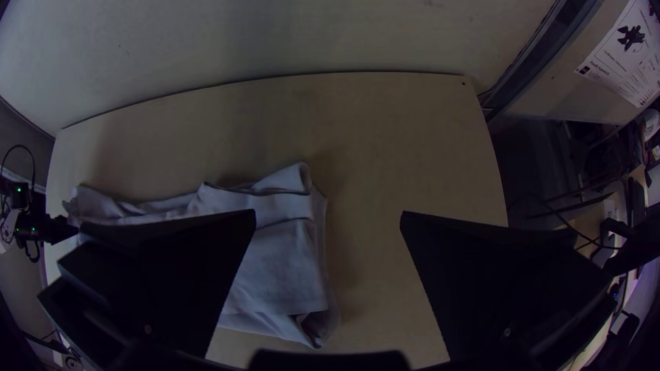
Query: Which is more close to camera, pixel <288, 197> or pixel <445, 309>?
Result: pixel <445, 309>
Query: Need the farther of pixel <155, 12> and pixel <474, 149> from the camera.
Result: Pixel <474, 149>, I'd say.
Query: which one closer to camera, pixel <340, 32> or pixel <469, 67>?
Result: pixel <340, 32>
Query: Tell me how far into the scene pixel <372, 342> sits, measured from the camera.
Result: Estimated at 24.3 cm.
